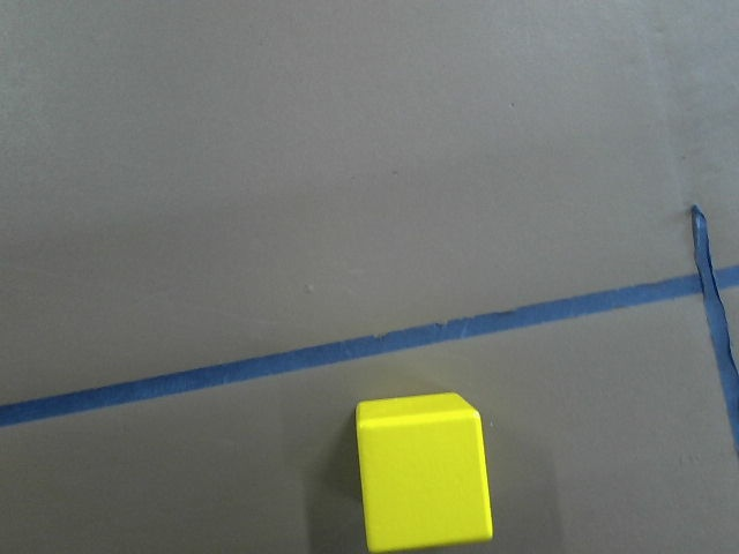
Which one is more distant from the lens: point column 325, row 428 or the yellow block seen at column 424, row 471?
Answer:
Probably point column 325, row 428.
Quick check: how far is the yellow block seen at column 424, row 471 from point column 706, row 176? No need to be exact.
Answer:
Just about 203 mm.
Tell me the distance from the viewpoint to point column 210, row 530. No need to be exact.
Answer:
The camera is 249 mm from point column 210, row 530.
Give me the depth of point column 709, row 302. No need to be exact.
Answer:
Roughly 261 mm.
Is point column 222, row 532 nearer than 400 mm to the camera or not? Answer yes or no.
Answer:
Yes
